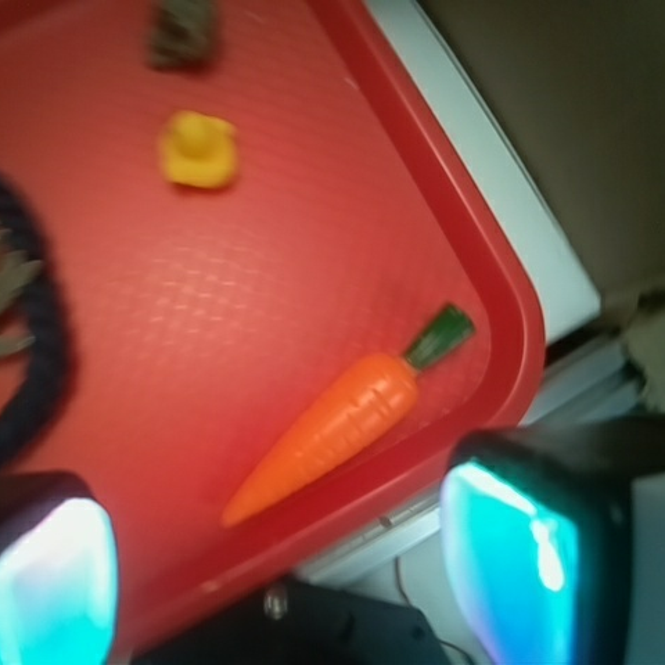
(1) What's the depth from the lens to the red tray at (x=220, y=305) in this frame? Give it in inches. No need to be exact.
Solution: 8 in
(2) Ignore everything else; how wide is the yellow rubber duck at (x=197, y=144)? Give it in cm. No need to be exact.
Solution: 3 cm
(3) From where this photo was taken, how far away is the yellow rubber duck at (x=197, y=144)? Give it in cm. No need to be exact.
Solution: 19 cm
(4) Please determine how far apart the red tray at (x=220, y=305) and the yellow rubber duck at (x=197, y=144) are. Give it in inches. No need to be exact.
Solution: 3 in
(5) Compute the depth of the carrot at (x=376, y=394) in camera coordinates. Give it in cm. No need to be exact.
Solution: 18 cm
